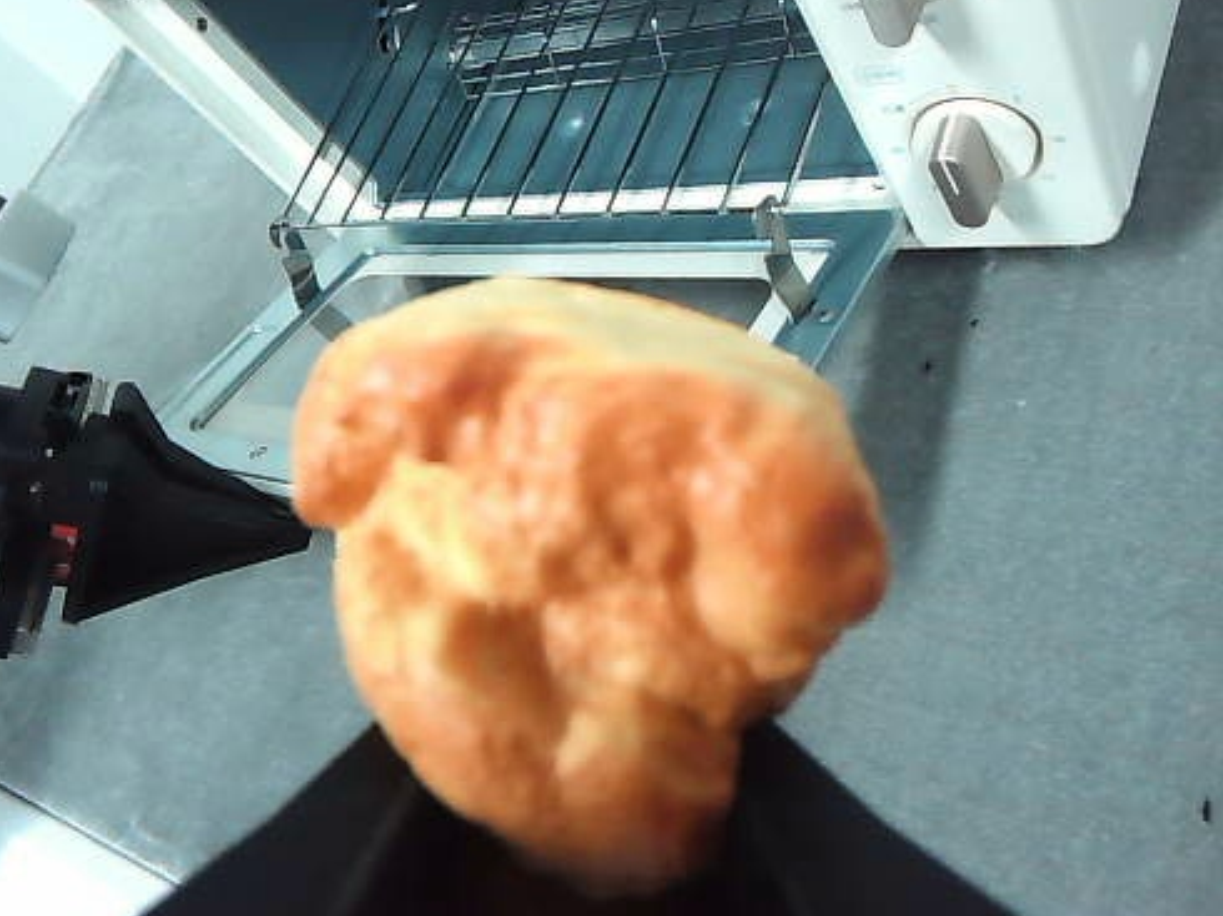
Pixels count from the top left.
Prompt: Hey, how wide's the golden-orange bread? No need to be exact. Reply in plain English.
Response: The golden-orange bread: about 2 inches.

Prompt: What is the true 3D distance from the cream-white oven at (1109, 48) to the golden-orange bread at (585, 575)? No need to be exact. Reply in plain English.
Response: 12 inches

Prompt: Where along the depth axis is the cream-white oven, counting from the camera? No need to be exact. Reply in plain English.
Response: I'd say 12 inches.

